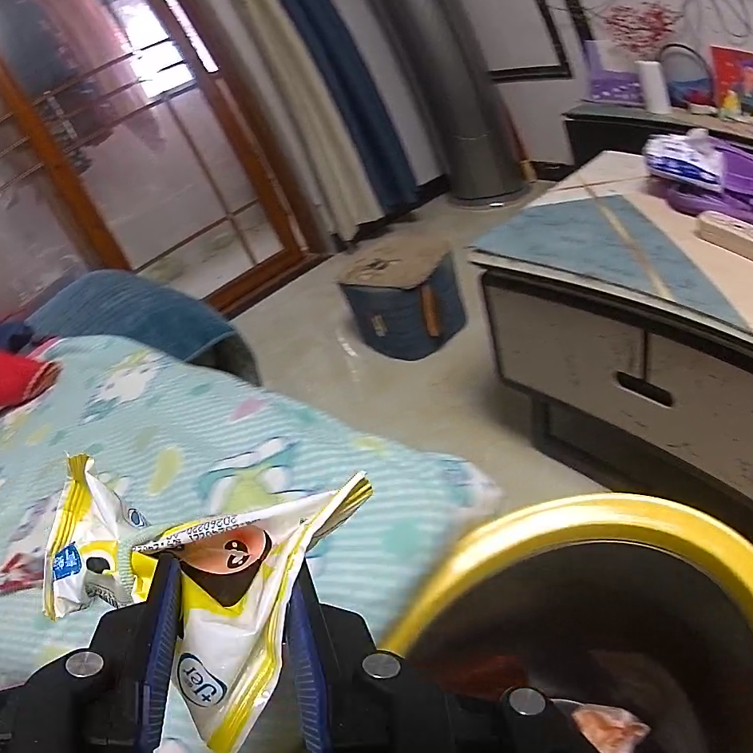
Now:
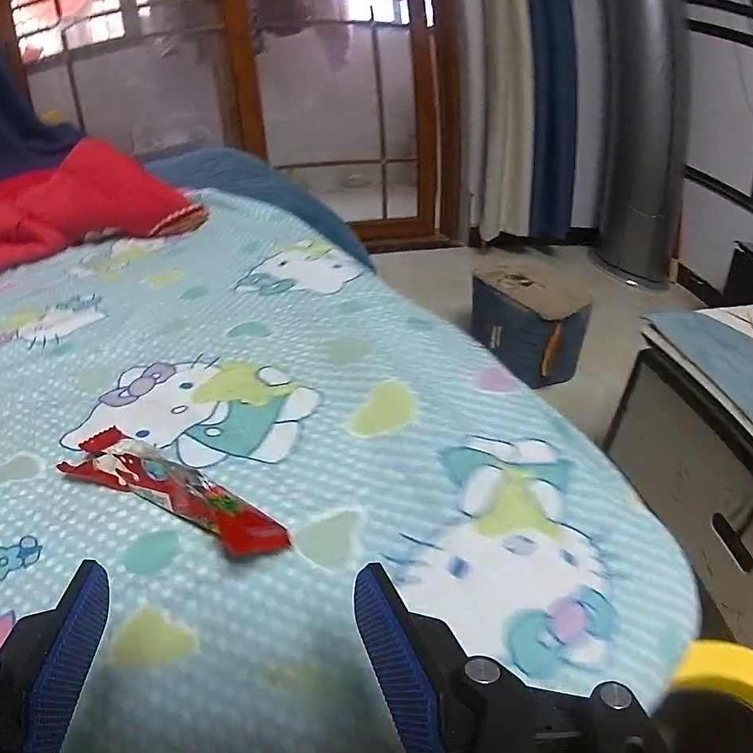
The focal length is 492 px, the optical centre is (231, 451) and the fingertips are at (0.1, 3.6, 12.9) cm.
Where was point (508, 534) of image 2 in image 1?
[229, 518]
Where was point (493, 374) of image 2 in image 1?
[247, 403]
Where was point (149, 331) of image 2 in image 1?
[33, 480]
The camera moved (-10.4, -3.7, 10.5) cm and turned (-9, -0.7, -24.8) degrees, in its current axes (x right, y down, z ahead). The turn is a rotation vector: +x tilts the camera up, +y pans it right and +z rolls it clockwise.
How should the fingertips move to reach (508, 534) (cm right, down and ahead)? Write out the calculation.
Match in image 1: (229, 518)
Lens distortion: too large to triangulate
Depth by eye ≈ 16.3 cm
Right of the camera ≈ 10.5 cm
Down from the camera ≈ 3.2 cm
From the fingertips = (right, down, depth) - fingertips = (10.5, 3.2, 16.3) - (0.1, 3.6, 12.9) = (10.4, -0.4, 3.4) cm
Between the fingers? no
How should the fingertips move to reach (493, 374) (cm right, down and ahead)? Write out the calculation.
Match in image 1: (247, 403)
Lens distortion: too large to triangulate
Depth by eye ≈ 24.3 cm
Right of the camera ≈ 14.5 cm
Down from the camera ≈ -4.3 cm
From the fingertips = (right, down, depth) - fingertips = (14.5, -4.3, 24.3) - (0.1, 3.6, 12.9) = (14.4, -7.9, 11.4) cm
Between the fingers? no
